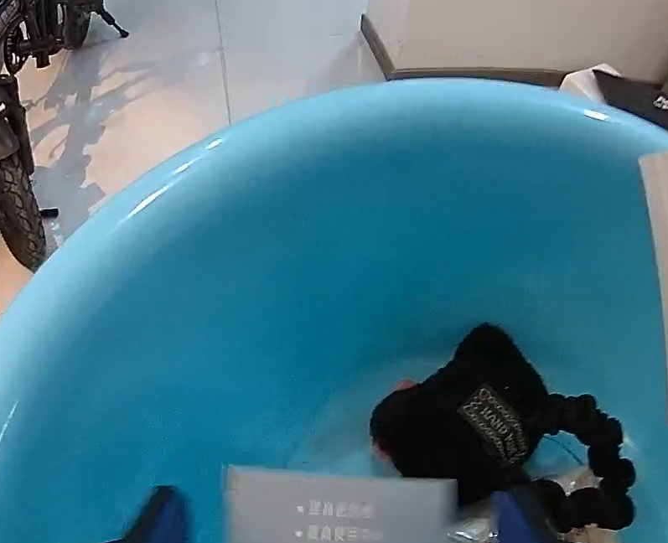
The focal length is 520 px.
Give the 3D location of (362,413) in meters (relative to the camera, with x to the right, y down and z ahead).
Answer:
(0.011, 0.054, 0.189)

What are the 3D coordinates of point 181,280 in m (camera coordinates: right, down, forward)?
(-0.036, 0.001, 0.118)

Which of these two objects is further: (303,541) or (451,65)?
(451,65)

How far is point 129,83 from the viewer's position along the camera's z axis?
137.8cm

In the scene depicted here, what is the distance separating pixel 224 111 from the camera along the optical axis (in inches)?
51.69

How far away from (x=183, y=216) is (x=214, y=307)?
0.026 m

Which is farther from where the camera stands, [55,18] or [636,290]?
[55,18]

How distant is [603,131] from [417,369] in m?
0.111

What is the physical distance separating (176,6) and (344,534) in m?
1.907

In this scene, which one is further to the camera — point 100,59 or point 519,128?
point 100,59

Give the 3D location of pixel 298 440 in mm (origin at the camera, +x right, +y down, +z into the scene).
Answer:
(-13, 61, 180)

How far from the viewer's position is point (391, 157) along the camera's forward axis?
13.7 cm

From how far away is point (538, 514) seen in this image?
3.53 inches

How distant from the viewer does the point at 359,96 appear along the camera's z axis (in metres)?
0.134

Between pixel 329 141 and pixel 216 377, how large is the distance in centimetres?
7.1

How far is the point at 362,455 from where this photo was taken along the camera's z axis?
183mm

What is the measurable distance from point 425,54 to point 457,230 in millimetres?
1312

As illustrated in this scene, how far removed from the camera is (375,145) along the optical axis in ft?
0.440

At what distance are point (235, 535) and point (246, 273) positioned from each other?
0.065m

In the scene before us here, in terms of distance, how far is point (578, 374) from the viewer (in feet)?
0.636

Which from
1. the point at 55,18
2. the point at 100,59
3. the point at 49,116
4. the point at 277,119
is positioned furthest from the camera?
the point at 100,59

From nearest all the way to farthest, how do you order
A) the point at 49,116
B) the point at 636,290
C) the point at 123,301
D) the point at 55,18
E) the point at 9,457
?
the point at 9,457 < the point at 123,301 < the point at 636,290 < the point at 55,18 < the point at 49,116

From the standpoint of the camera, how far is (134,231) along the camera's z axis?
0.110 m
